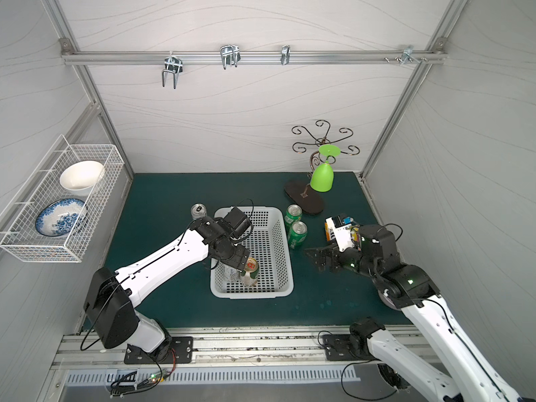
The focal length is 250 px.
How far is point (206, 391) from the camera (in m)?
0.688
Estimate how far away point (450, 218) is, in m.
0.787
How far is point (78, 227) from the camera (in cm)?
59.7
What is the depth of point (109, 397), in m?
0.673
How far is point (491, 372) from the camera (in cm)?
40.7
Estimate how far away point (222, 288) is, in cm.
86.4
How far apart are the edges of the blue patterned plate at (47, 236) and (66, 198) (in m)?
0.104
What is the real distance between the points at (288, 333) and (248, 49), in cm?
95.5
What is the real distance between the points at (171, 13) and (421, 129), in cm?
95.0
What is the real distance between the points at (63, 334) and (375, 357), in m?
0.919
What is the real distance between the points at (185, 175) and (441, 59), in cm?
108.3
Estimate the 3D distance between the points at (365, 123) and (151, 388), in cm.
122.2
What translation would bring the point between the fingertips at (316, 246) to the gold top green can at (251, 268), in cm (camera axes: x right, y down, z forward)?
-19.0, 8.8, 7.2
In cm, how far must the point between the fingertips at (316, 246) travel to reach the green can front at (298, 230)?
18.3
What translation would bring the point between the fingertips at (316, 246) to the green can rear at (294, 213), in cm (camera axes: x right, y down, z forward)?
-1.4, -8.4, 23.1
